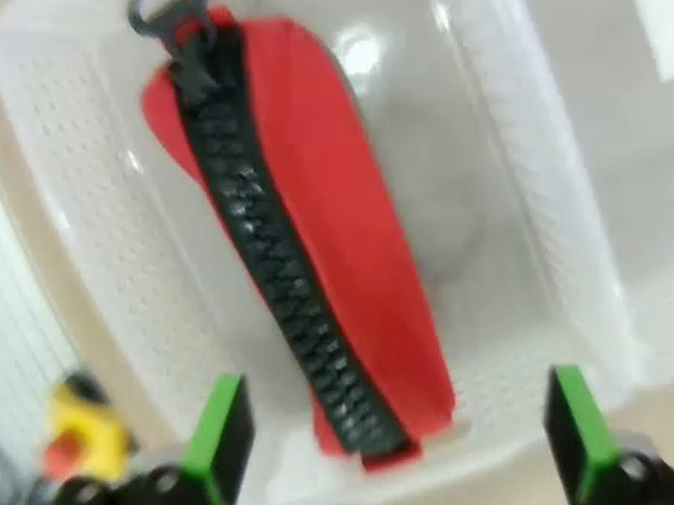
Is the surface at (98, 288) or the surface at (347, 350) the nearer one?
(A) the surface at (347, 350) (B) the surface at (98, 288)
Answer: A
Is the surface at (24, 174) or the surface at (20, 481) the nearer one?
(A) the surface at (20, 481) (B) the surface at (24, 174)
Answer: B
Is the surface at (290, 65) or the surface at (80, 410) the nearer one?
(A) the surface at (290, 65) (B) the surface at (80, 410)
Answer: A
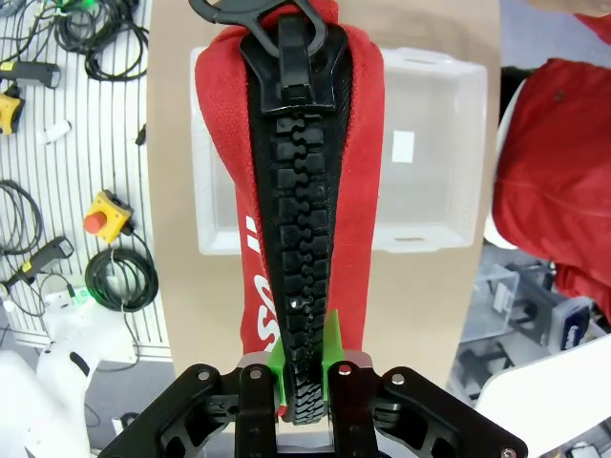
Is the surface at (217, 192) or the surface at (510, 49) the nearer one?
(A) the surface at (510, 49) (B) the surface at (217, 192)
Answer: B
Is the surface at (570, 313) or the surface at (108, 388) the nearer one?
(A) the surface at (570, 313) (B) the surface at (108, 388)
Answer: A
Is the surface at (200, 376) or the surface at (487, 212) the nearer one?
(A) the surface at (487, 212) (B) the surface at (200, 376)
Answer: B
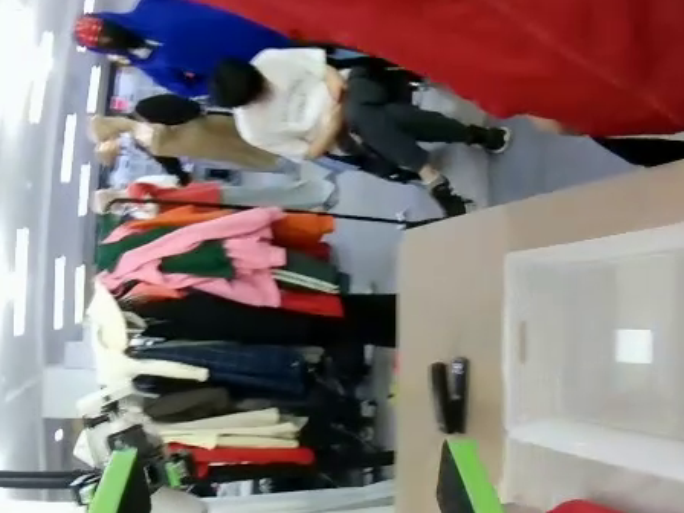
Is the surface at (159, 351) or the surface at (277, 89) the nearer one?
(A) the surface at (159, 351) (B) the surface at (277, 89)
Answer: A
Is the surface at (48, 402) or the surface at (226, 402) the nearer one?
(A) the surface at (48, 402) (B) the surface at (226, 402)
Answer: B
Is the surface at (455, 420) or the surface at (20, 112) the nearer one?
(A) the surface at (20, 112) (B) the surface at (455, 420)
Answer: B
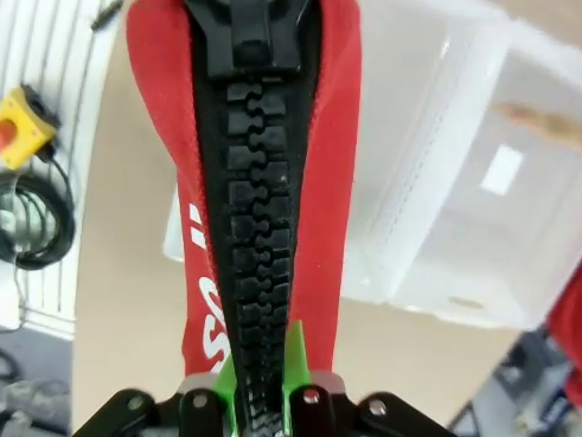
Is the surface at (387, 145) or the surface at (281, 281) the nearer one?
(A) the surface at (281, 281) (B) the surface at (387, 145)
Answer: A
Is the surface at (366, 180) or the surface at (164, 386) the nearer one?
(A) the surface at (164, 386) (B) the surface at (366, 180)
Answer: B
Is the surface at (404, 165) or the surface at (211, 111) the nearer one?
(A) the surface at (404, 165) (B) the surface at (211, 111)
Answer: B
